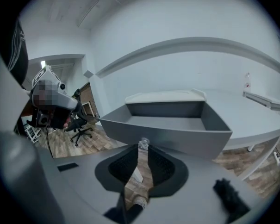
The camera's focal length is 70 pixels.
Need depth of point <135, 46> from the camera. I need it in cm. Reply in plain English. The z-distance from the camera to point <135, 46> is 85.5 cm.
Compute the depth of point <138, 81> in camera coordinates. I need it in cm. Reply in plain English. From where the picture was taken, point <138, 81> is about 123.0 cm away.
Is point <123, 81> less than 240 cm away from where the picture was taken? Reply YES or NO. YES
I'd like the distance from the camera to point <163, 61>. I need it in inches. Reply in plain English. Relative to the camera, point <163, 61> sits at a depth of 35.0 in.
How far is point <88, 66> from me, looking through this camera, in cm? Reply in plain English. The distance from the camera to point <88, 66> is 137.5 cm.
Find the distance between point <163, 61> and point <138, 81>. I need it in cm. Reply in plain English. Straight-line distance, point <163, 61> to point <138, 81>: 55.6 cm.
